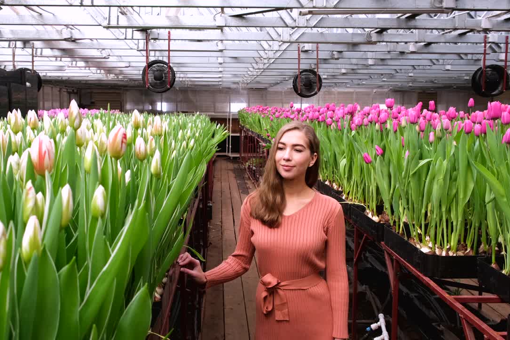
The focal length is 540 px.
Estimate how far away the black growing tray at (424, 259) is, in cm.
165.3
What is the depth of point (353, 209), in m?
2.379
